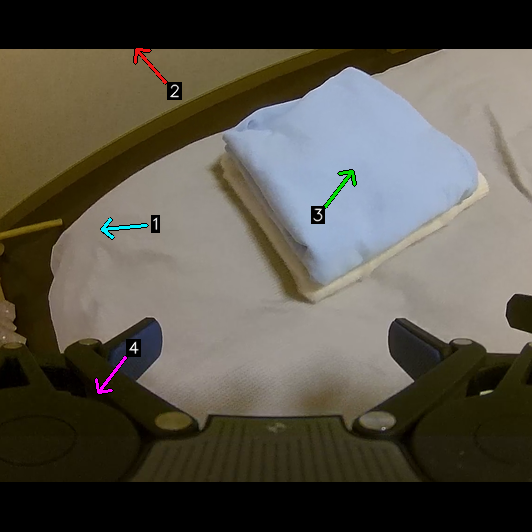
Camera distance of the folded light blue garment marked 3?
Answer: 16.0 in.
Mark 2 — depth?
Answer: 39.3 in.
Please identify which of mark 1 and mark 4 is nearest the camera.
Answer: Mark 4.
